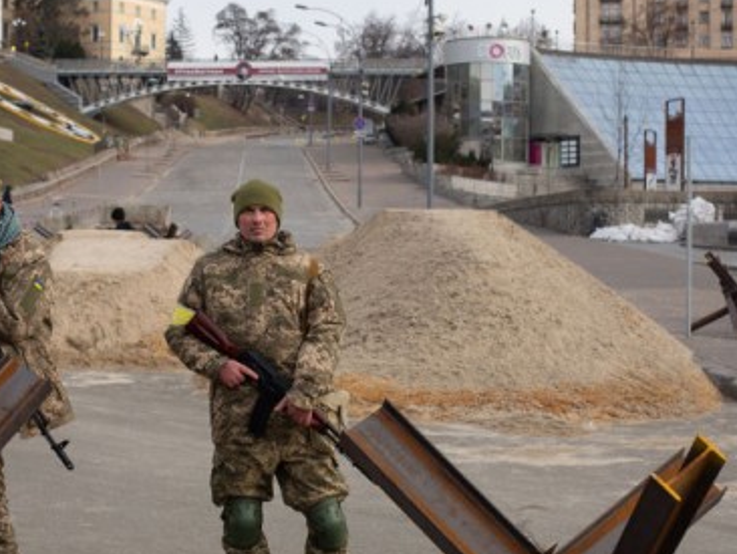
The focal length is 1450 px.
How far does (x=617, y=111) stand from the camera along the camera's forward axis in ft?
263

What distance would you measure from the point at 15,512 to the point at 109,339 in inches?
293

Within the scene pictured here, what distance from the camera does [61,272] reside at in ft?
50.9

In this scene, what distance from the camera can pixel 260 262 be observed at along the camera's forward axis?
5181 millimetres

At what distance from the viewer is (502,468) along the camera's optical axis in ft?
29.9

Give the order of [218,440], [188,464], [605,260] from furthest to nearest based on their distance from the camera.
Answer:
1. [605,260]
2. [188,464]
3. [218,440]

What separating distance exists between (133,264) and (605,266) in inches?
711

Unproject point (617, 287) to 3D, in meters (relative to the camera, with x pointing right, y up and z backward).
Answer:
(4.41, -0.18, -25.81)

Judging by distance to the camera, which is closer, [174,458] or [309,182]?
[174,458]

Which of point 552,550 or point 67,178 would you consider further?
point 67,178

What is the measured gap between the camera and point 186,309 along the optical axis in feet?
16.7

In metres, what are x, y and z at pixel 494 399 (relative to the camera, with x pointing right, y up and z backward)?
(1.00, -0.98, -11.51)

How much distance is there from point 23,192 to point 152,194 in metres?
6.04

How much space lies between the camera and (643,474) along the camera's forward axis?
897 cm

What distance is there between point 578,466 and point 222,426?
465 cm

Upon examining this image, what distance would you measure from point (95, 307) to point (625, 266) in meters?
19.1

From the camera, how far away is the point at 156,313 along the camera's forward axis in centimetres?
1547

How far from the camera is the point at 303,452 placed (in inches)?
198

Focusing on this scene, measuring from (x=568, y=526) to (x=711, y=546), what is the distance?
0.76 metres

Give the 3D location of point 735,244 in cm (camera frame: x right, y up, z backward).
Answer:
(1072, 93, -4261)

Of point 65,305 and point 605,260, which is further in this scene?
point 605,260

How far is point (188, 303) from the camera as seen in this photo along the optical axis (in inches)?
204

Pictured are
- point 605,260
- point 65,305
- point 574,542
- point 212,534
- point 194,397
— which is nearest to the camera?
point 574,542
